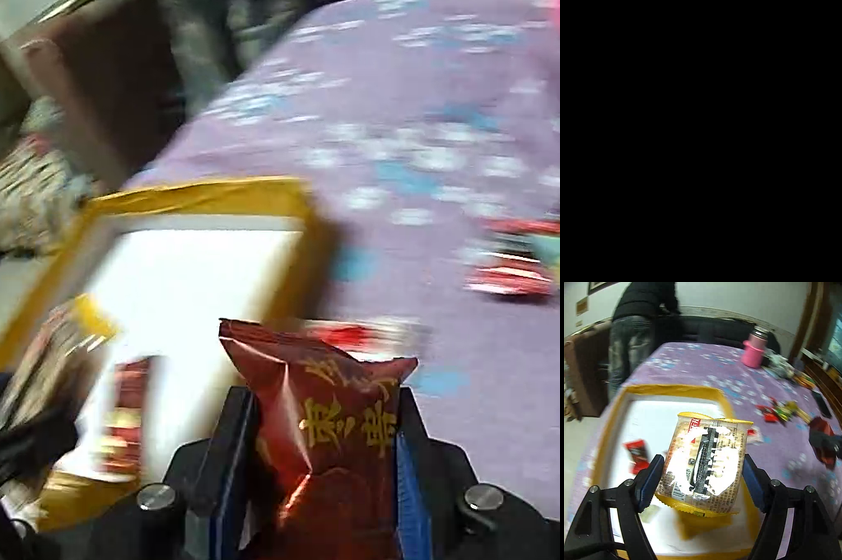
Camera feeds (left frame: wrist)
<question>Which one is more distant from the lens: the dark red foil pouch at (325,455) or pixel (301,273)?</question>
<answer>Pixel (301,273)</answer>
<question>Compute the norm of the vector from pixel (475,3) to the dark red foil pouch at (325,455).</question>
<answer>~59.6 centimetres</answer>
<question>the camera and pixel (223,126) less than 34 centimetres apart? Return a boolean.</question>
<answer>False</answer>
